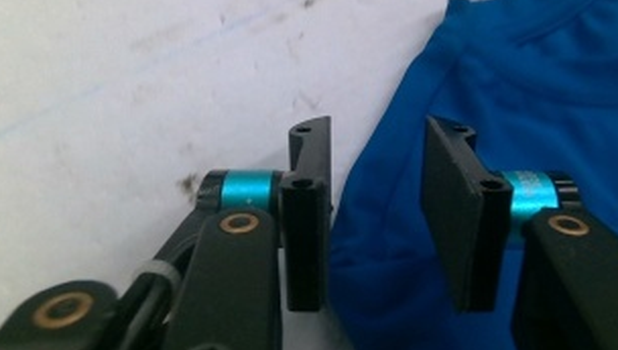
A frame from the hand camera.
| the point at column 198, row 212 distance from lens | 8.2 cm |
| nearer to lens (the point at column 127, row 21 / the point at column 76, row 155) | The point at column 76, row 155 |
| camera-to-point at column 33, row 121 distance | 11.9 cm |
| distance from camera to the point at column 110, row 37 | 13.4 cm |
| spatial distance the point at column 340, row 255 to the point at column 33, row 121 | 8.7 cm |
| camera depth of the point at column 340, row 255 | 10.8 cm |
